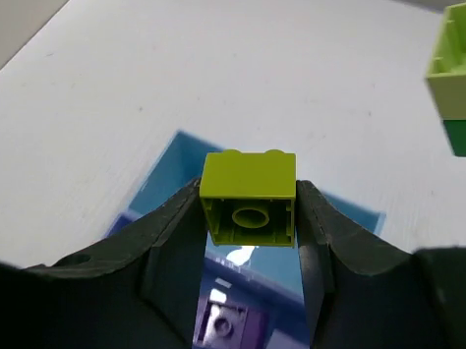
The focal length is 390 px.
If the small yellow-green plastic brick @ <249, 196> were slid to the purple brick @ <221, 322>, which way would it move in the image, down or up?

Down

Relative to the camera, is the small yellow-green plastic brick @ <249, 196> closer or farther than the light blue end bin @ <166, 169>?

Closer

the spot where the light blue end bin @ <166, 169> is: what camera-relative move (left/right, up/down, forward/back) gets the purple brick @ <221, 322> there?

Left by 4.5 cm, up by 10.8 cm and forward by 2.2 cm

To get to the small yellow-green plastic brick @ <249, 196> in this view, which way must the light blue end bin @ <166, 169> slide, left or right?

Right

